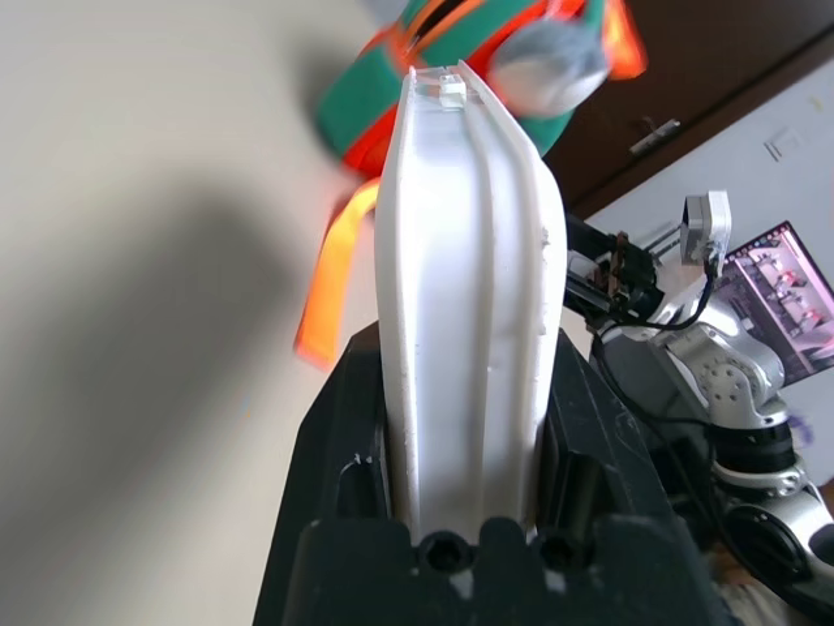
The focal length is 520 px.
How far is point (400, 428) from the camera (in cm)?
8.5
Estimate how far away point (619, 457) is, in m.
0.077
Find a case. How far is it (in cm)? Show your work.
Position in the image: (463, 300)
Endpoints: (378, 301), (560, 301)
Size in pixels = 560 - 378 = 182 px
Actual size ~ 2.8 cm
Depth = focal length * actual size / size in pixels = 520 * 2.8 / 182 = 8.0 cm
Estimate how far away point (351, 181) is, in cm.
48.0
